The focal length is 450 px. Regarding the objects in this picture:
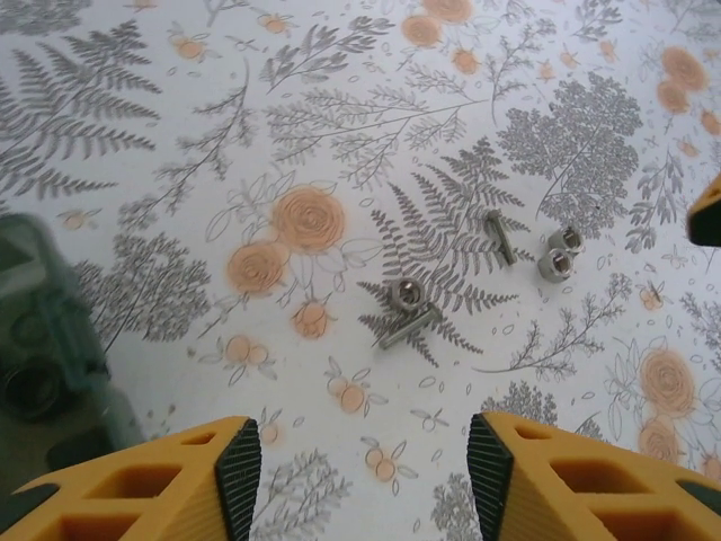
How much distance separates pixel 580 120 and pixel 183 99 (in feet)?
0.907

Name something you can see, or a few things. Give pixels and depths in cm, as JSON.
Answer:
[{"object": "nut", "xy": [407, 295], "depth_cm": 24.4}, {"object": "screw", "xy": [408, 328], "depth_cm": 23.5}]

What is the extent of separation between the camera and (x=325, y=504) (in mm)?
202

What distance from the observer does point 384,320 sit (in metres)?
0.238

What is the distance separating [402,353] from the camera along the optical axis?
23.5cm

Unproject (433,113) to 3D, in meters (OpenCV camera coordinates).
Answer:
(0.052, -0.105, 0.294)

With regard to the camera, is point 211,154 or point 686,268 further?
point 686,268

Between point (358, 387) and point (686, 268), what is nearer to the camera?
point (358, 387)

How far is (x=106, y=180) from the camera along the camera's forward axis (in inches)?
8.95

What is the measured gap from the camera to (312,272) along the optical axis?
0.238m

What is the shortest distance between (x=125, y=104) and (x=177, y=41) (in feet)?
0.179

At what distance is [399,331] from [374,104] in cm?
14.9

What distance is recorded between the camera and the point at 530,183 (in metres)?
0.294

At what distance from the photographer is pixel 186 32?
10.60 inches

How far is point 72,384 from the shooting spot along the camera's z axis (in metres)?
0.152

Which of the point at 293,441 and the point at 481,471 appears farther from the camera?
the point at 293,441

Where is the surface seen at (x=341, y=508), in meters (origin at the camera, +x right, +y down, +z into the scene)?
(-0.006, 0.110, 0.203)

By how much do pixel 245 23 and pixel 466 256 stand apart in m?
0.204
